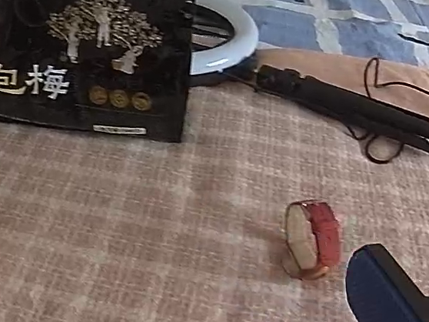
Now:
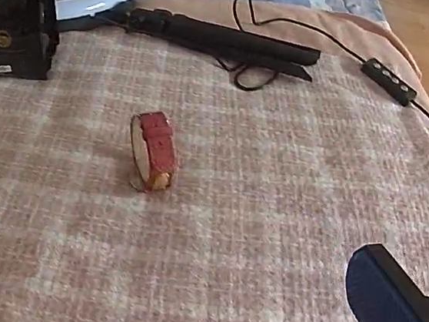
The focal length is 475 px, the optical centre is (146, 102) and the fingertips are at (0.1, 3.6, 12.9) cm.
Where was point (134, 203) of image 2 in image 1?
[290, 291]
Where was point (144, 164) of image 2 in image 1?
[303, 252]
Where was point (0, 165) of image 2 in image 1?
[148, 245]
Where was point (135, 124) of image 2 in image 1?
[297, 211]
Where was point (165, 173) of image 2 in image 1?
[329, 266]
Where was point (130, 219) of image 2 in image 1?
[289, 308]
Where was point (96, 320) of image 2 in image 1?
out of view
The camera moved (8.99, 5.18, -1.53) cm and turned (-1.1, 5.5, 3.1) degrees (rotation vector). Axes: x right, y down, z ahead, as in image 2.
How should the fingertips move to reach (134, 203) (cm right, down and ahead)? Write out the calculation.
In image 1: (290, 291)
Lens distortion: too large to triangulate
Depth: about 33.8 cm
Right of the camera = (x - centre x) * depth / focal length = (134 - 146) * 33.8 / 475 = -0.9 cm
Down from the camera = (y - centre y) * depth / focal length = (203 - 102) * 33.8 / 475 = 7.2 cm
Offset = (right, down, depth) - fingertips = (-0.9, 7.2, 33.8) - (0.1, 3.6, 12.9) = (-1.0, 3.6, 20.9) cm
Is that point where the fingertips would close? no
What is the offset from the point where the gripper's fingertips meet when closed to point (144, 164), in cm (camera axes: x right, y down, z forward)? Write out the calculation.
In image 1: (303, 252)
Lens distortion: too large to triangulate
Depth: about 35.3 cm
Right of the camera = (x - centre x) * depth / focal length = (144 - 146) * 35.3 / 475 = -0.1 cm
Down from the camera = (y - centre y) * depth / focal length = (164 - 102) * 35.3 / 475 = 4.6 cm
Offset = (right, down, depth) - fingertips = (-0.1, 4.6, 35.3) - (0.1, 3.6, 12.9) = (-0.2, 1.0, 22.4) cm
Is that point where the fingertips would close? no
